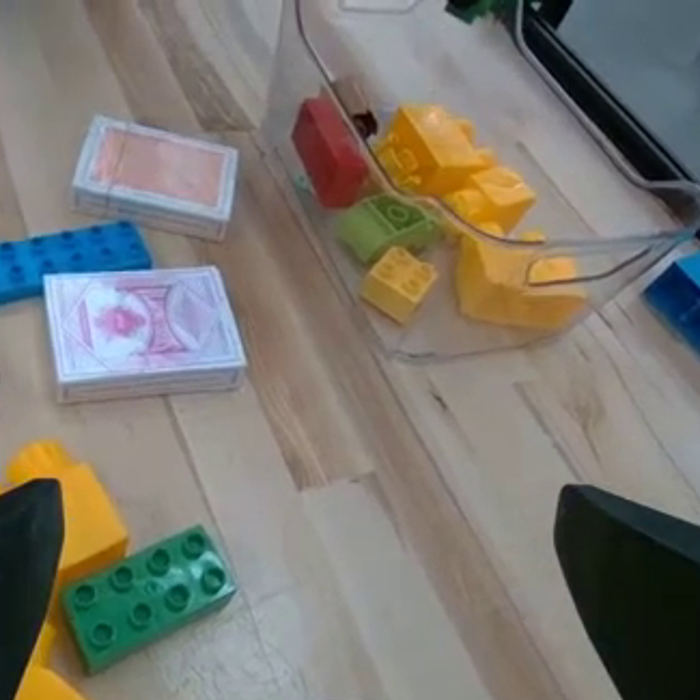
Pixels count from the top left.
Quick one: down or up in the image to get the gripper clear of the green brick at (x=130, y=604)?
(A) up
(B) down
A
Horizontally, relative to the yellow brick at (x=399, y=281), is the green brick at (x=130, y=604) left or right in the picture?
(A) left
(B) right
A
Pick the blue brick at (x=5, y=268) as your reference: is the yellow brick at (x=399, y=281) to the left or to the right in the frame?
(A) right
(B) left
A
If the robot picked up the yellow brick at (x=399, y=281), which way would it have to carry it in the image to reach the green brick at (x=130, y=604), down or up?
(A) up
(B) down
B
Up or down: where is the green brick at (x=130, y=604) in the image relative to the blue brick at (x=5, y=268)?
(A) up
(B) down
B
